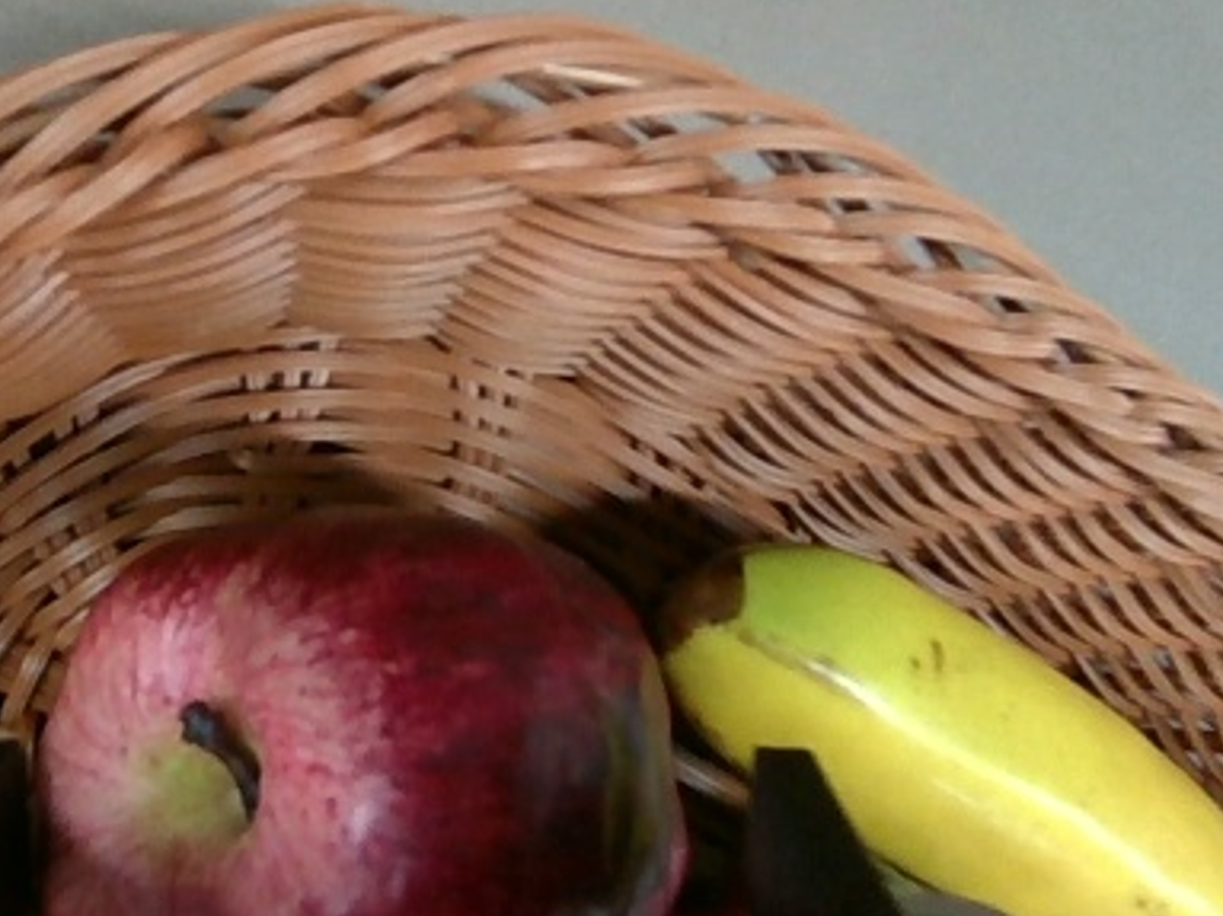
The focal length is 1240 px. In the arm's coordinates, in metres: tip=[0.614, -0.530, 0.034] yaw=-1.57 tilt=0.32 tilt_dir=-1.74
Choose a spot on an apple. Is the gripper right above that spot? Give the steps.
Apple: at (362, 799)
Where the gripper would land: (389, 819)
Error right in the picture: about -0.012 m
Error up in the picture: about 0.026 m
Picture right, in the arm's axes = (cos(yaw), sin(yaw)) = (cos(-1.57), sin(-1.57)) = (0.001, -1.000)
Picture up, in the arm's axes = (-sin(yaw), cos(yaw)) = (1.000, 0.001)
Move = error right * picture right + error up * picture up = -0.012 * (0.001, -1.000) + 0.026 * (1.000, 0.001) = (0.026, 0.012) m
New position = tip + move = (0.614, -0.530) + (0.026, 0.012) = (0.640, -0.518) m
Distance to move = sqrt(0.026^2 + 0.012^2) = 0.029 m
Lined up (within 0.02 m)? 0.029 >= 0.02, so no
